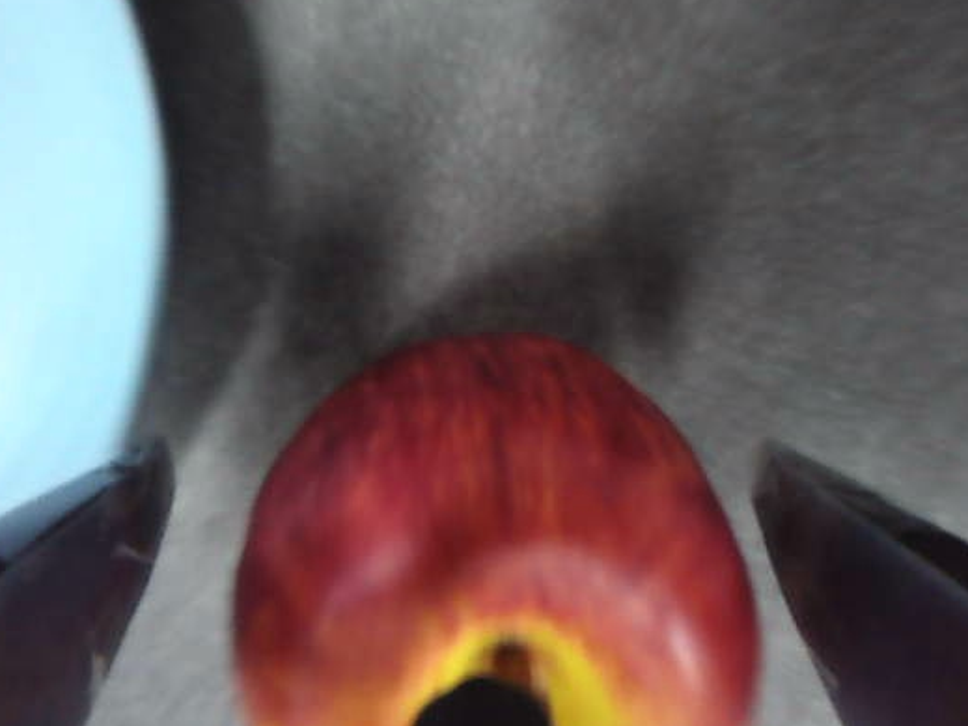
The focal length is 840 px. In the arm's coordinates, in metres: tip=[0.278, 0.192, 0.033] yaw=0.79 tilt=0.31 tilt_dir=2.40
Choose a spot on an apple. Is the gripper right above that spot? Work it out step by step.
Apple: pixel (500, 545)
Where the gripper would land: (467, 462)
Error right in the image ≈ 0.005 m
Error up in the image ≈ 0.002 m
Image right, in the arm's axes = (cos(yaw), sin(yaw)) = (cos(0.79), sin(0.79)) = (0.704, 0.710)
Image up, in the arm's axes = (-sin(yaw), cos(yaw)) = (-0.710, 0.704)
Move = error right × image right + error up × image up = 0.005 × (0.704, 0.710) + 0.002 × (-0.710, 0.704) = (0.002, 0.005) m
New position = tip + move = (0.278, 0.192) + (0.002, 0.005) = (0.280, 0.197) m
Distance to move = √(0.002² + 0.005²) = 0.005 m
Lined up (within 0.02 m)? 0.005 < 0.02, so yes
